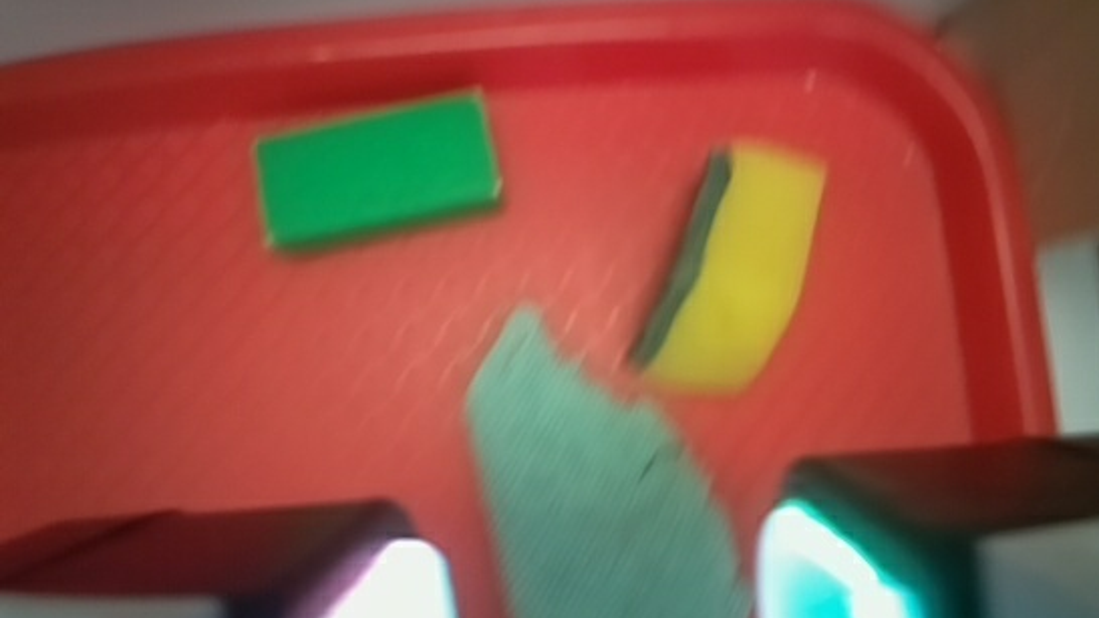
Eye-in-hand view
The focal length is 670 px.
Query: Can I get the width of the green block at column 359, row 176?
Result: 30 mm
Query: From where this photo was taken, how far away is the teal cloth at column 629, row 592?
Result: 163 mm
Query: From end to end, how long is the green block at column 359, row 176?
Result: 58 mm
